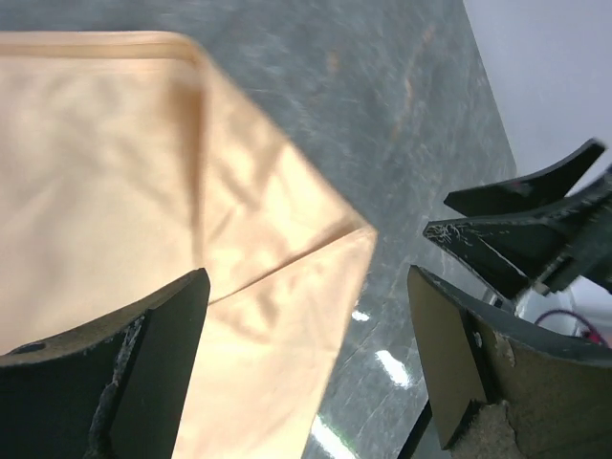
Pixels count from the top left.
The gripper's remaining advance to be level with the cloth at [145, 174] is ninety-seven millimetres.
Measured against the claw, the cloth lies left.
